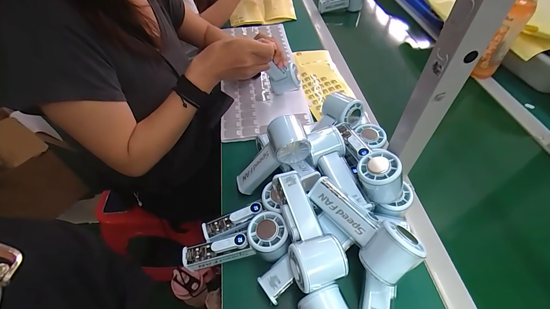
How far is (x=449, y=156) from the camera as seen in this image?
1015 millimetres

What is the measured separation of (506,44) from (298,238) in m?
0.69

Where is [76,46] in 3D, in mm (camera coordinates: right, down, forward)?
(-285, -155, 395)

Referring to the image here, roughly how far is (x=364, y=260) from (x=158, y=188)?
507 millimetres

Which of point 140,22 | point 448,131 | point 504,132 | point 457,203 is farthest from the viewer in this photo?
point 457,203

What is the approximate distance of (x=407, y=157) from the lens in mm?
469

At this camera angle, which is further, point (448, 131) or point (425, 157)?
point (425, 157)

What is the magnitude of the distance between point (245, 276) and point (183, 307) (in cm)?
76.9

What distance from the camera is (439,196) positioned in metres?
1.14

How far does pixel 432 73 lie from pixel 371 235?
22.1 cm

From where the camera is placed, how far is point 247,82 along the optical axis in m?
0.69

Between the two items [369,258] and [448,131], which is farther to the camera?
[448,131]

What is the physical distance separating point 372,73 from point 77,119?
1071 millimetres

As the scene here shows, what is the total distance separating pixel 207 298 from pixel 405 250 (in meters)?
0.93

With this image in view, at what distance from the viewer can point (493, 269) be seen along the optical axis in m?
0.71

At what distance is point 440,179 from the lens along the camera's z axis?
110.7 centimetres

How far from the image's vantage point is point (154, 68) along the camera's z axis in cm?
50.6

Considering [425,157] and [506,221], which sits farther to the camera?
[425,157]

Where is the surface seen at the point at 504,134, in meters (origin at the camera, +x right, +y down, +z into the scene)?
(0.697, -0.060, 0.835)

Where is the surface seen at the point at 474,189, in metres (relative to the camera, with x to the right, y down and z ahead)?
(0.746, 0.129, 1.028)

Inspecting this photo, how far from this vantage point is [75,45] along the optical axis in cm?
39.3

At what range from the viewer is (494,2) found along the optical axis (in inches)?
10.67

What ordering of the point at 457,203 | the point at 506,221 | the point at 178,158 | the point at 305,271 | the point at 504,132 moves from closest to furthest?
the point at 305,271 < the point at 178,158 < the point at 506,221 < the point at 504,132 < the point at 457,203
